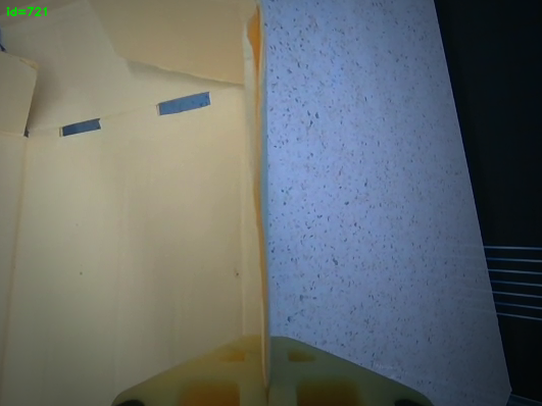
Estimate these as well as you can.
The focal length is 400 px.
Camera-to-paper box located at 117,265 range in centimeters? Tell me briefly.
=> Its depth is about 13.7 centimetres.
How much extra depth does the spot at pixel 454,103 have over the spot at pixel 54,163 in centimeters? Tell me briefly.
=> Looks like 34.9 centimetres.
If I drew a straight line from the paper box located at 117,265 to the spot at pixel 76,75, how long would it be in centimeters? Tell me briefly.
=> Close to 7.3 centimetres.
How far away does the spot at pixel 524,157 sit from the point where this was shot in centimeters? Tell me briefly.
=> 47.5 centimetres from the camera.
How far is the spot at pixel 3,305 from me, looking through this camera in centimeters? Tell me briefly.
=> Estimated at 14.0 centimetres.
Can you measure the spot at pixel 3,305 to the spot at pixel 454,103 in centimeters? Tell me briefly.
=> Straight line: 50.6 centimetres.
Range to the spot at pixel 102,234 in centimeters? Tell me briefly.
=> Roughly 14.0 centimetres from the viewpoint.
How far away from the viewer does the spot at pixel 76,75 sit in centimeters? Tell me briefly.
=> The spot at pixel 76,75 sits about 14.8 centimetres away.
